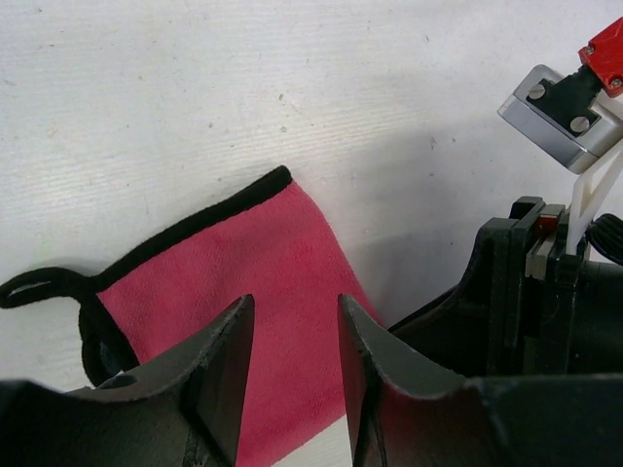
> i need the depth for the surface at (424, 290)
Around 25.4 centimeters
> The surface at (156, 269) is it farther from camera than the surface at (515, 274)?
Yes
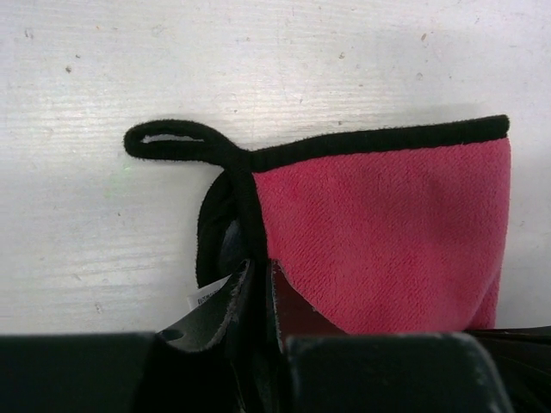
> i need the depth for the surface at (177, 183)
Around 15.0 centimeters
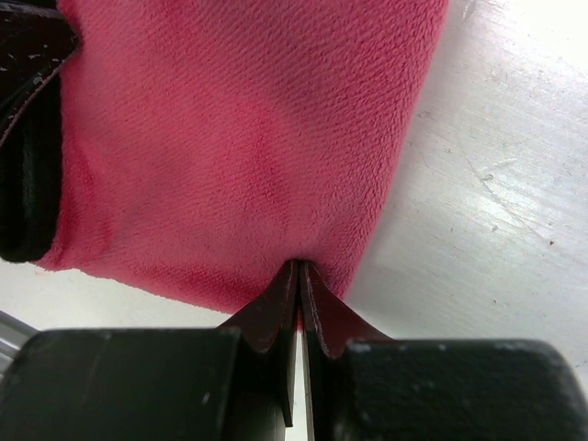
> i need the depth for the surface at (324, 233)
Around 12.8 centimeters
